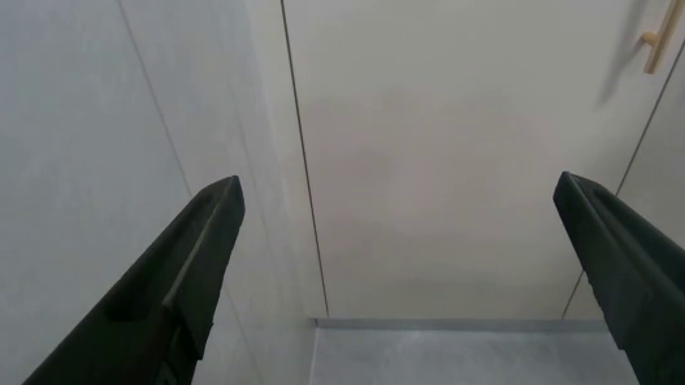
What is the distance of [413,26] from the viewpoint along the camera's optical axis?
0.411m

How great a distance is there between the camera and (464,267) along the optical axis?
63.8 cm

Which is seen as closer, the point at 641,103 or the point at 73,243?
the point at 73,243

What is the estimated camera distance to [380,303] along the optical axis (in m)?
0.719

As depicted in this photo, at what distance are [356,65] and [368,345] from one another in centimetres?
52.1

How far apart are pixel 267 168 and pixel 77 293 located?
0.311m

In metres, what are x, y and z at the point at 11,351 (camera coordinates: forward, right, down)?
(0.144, -0.110, 0.053)

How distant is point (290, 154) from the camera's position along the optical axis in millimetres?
523

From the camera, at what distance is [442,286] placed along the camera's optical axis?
2.215 ft

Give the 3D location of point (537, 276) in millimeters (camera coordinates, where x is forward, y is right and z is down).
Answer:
(643, 309, 133)

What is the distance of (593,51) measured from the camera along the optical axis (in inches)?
16.19

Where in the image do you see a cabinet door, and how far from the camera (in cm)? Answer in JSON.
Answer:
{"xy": [451, 164], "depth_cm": 51.4}

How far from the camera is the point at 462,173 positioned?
0.522m

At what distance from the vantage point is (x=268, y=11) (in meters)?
0.411

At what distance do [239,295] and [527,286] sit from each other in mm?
489

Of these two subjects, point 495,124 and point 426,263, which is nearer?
point 495,124

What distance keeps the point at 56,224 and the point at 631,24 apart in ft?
1.578

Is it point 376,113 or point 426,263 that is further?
point 426,263
